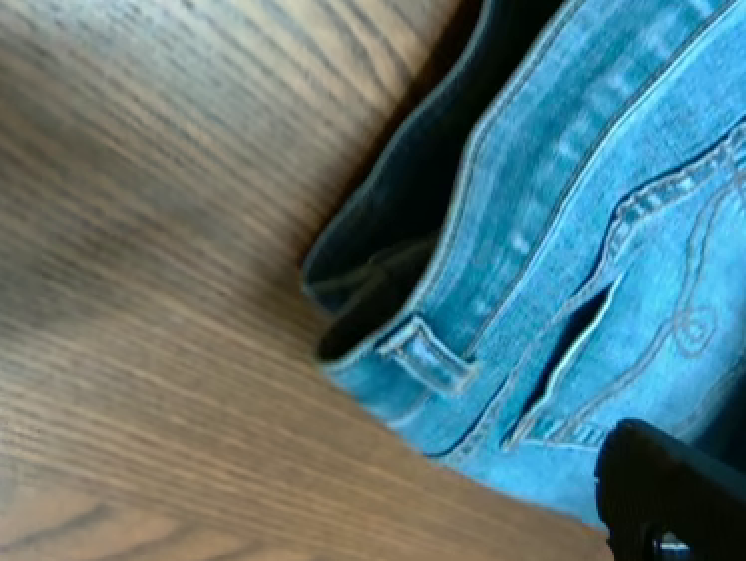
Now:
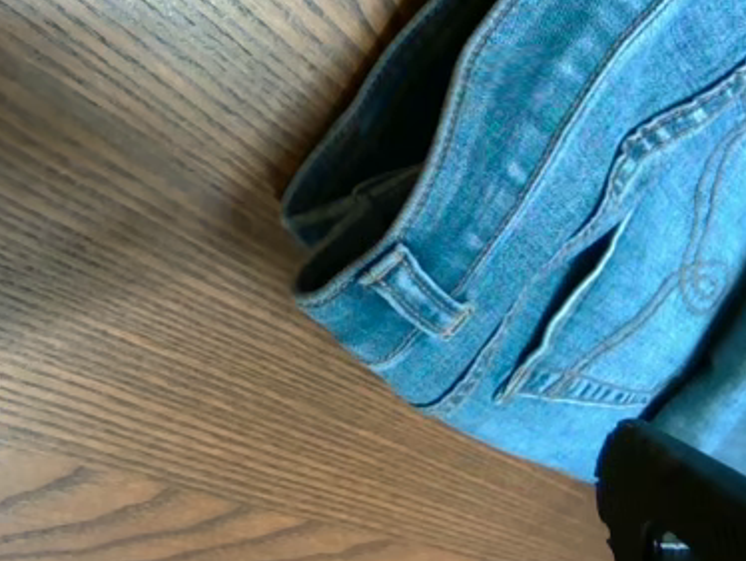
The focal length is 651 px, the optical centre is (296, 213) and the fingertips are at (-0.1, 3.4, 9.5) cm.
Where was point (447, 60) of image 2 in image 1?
[457, 140]
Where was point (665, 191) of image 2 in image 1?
[658, 245]
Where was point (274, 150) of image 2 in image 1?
[294, 202]
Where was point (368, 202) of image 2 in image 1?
[383, 273]
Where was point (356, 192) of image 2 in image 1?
[372, 261]
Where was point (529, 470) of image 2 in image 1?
[537, 514]
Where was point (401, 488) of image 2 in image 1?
[410, 524]
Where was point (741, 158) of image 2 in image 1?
[730, 212]
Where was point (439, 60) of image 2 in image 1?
[449, 138]
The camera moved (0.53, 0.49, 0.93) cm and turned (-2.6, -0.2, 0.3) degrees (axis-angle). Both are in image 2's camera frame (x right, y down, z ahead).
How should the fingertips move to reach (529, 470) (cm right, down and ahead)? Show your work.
In image 1: (537, 514)
Lens distortion: small
Without the rotation = (537, 514) rotated by (2.6, 0.2, -0.3) degrees = (536, 478)
Parallax in y = 478 - 470 = 8 px, too small to triangulate
Depth: about 29.2 cm
Right of the camera = (x - centre x) * depth / focal length = (529 - 296) * 29.2 / 651 = 10.5 cm
Down from the camera = (y - centre y) * depth / focal length = (470 - 213) * 29.2 / 651 = 11.5 cm
From the fingertips = (right, down, depth) - fingertips = (10.5, 11.5, 29.2) - (-0.1, 3.4, 9.5) = (10.6, 8.1, 19.7) cm
Between the fingers? no
